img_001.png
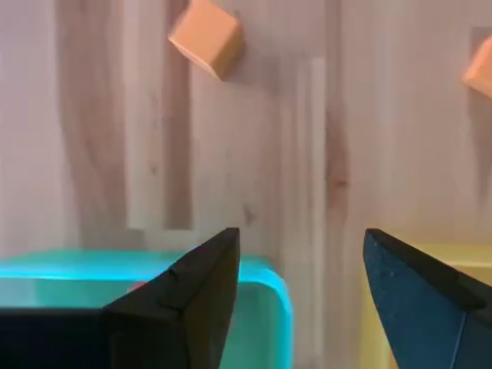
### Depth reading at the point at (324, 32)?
21.2 centimeters.

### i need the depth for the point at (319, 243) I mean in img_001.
22.1 centimeters.

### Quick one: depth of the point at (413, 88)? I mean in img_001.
20.9 centimeters.

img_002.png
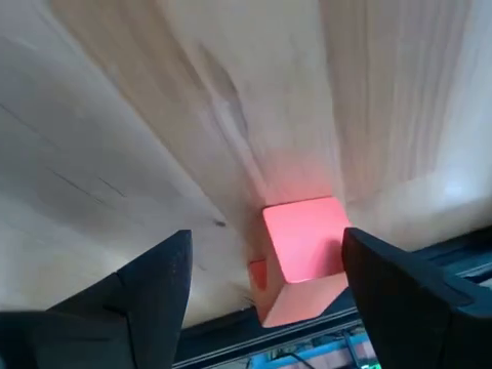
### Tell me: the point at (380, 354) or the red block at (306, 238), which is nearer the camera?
The point at (380, 354).

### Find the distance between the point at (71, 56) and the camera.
6.1 centimeters.

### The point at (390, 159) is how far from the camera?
11.9 centimeters.

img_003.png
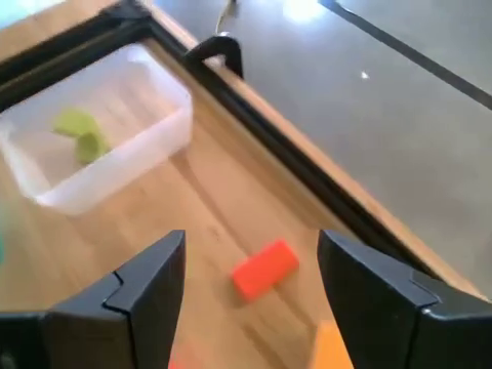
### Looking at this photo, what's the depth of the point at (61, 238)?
33.7 centimeters.

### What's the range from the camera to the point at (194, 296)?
30.9 centimeters.

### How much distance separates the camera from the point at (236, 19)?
186.5 centimeters.

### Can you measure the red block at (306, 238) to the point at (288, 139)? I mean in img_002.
3.8 centimeters.

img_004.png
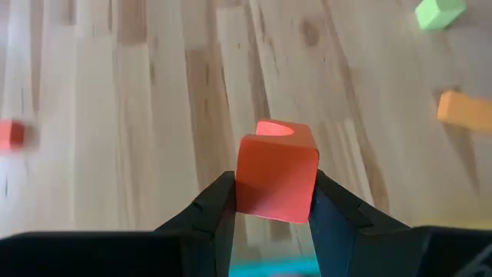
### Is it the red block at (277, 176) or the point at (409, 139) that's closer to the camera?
The red block at (277, 176).

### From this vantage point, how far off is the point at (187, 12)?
31.4 centimeters.

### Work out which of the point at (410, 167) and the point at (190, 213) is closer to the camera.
The point at (190, 213).

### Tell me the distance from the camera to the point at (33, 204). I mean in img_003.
35.7 centimeters.

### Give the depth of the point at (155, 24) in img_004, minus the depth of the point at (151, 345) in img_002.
24.2 centimeters.

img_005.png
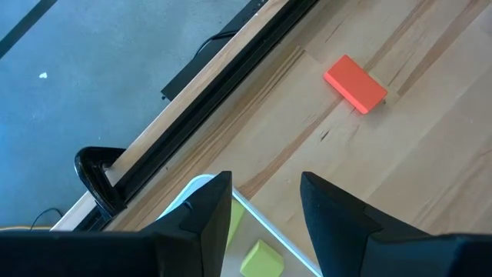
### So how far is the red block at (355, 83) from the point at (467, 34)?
13.9 centimeters.

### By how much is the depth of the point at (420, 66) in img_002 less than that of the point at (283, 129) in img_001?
13.3 centimeters.

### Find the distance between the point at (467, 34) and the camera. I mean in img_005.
26.9 centimeters.

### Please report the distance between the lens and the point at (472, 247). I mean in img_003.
121.3 centimeters.

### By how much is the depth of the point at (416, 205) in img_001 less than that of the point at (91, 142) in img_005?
99.1 centimeters.

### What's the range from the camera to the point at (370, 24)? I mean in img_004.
29.8 centimeters.

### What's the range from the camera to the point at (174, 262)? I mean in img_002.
8.3 centimeters.

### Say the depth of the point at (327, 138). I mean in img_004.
27.0 centimeters.

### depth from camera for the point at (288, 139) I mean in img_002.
9.6 centimeters.

